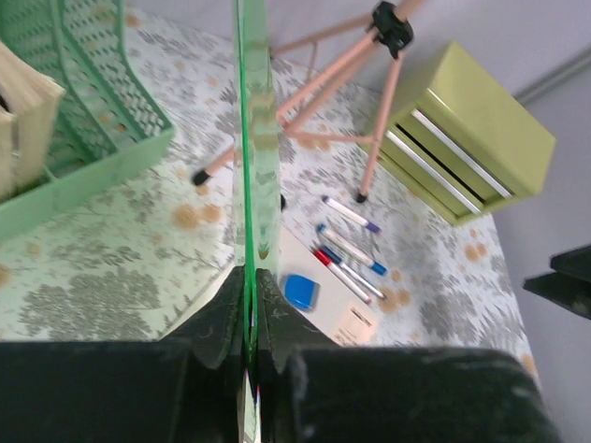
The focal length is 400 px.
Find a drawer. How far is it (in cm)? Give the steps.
Position in the image: (444, 150)
Opposite edges: (406, 116), (501, 198)
Apparent span = sqrt((501 - 406)^2 + (198 - 116)^2) = 125 px
True span ≈ 24.0 cm
Depth = focal length * true span / apparent span = 400 * 24.0 / 125 = 76.8 cm
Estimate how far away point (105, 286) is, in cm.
48.6
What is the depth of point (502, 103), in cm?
70.5
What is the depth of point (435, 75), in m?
0.660
